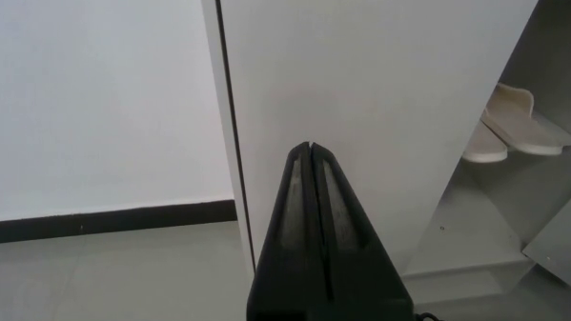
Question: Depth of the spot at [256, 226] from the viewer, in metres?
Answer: around 0.314 metres

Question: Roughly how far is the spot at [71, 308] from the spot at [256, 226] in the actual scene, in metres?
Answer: around 0.494 metres

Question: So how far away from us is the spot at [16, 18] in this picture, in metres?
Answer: around 0.416 metres

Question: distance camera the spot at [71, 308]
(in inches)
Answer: around 22.4 inches

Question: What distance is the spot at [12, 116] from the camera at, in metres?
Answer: around 0.499 metres

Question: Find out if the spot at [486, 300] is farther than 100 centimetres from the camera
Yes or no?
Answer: no

